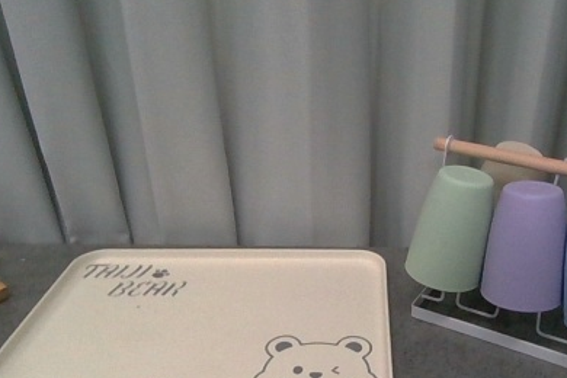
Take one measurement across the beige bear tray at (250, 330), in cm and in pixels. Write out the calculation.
True size ~ 38.7 cm
Edges: (17, 329), (389, 332)
Size in pixels = sqrt((389 - 17)**2 + (332 - 329)**2) = 372 px
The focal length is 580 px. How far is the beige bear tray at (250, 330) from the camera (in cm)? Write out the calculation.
Depth = focal length * true size / size in pixels = 580 * 38.7 / 372 = 60.3 cm
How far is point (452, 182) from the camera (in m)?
0.536
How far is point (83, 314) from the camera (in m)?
0.632
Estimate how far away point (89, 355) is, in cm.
57.4
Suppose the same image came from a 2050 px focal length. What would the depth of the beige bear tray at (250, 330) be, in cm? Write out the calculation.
Depth = focal length * true size / size in pixels = 2050 * 38.7 / 372 = 213.3 cm
